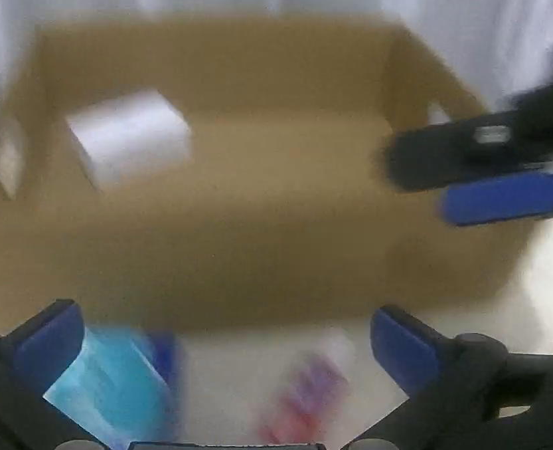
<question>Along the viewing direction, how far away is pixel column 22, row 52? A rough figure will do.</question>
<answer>Depth: 36 cm.</answer>
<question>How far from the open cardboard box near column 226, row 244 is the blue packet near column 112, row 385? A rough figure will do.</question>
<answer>It's about 9 cm.</answer>
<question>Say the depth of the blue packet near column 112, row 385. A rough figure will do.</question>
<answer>It's about 22 cm away.</answer>
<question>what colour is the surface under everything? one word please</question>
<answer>white</answer>
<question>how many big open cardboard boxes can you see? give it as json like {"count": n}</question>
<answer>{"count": 1}</answer>
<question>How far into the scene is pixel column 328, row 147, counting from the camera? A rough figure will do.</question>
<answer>48 cm, roughly.</answer>
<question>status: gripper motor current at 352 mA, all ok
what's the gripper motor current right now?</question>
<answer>the gripper motor current is 352 mA.</answer>
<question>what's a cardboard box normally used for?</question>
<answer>storing or shipping things</answer>
